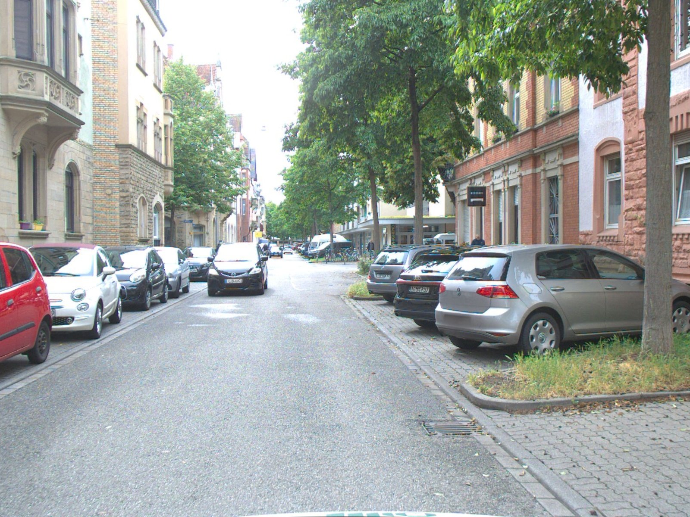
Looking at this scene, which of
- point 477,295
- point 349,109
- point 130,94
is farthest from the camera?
point 130,94

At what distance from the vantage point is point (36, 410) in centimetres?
649

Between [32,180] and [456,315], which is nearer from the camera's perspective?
[456,315]

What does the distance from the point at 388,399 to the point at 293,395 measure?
992 mm

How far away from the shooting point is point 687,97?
14.3m

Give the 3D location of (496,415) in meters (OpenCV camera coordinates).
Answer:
(1.41, 1.40, 6.53)

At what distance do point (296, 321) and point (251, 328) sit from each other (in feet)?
4.61

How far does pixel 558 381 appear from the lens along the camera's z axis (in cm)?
701

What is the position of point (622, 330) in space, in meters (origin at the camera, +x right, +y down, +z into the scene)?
(3.81, 0.94, 9.55)

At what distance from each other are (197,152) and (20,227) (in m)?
32.6

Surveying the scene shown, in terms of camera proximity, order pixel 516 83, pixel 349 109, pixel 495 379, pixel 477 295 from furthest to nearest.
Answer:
pixel 349 109
pixel 516 83
pixel 477 295
pixel 495 379

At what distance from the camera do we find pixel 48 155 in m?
18.5

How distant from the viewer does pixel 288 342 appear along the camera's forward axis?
1123 cm

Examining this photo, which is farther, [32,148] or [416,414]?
[32,148]

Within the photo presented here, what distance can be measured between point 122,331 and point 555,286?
24.9 ft

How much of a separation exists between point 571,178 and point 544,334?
12934 mm

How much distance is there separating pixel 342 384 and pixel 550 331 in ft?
9.69

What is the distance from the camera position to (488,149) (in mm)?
28714

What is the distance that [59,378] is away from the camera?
800 centimetres

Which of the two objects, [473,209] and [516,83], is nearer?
[516,83]

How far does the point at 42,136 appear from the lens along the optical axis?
18022mm

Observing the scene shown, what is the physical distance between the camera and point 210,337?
38.2 ft

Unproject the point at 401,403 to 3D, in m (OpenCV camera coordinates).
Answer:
(0.57, 1.38, 6.98)
